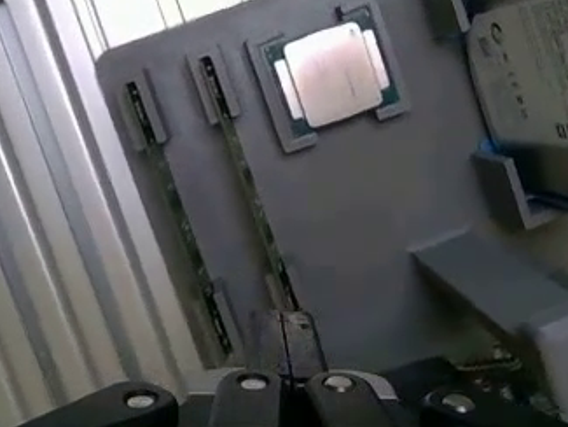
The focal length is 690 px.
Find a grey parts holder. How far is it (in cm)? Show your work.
Location: (357, 191)
Endpoints: (161, 242), (484, 130)
Size in pixels = √((484 − 161)² + (242 − 130)²) = 342 px
Real size ≈ 17.0 cm
Distance = focal length × real size ÷ size in pixels = 690 × 17.0 ÷ 342 = 34.3 cm
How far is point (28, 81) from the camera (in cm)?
34.3
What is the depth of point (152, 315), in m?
0.349
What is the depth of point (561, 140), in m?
0.270
